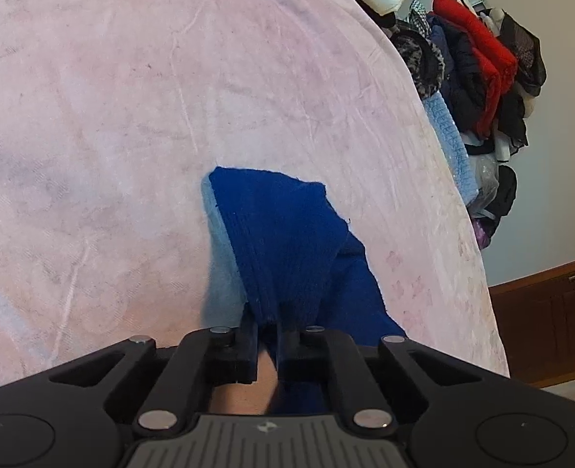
Query: Please report the distance between the lens and the spot at pixel x=130, y=347. Give it in m.
Result: 0.085 m
Query: Checking: how far is the spot at pixel x=114, y=28 from my camera right now (m)?
Result: 0.137 m
Query: quick q: the spot at pixel x=394, y=20 under 0.43 m from the cam?
Result: no
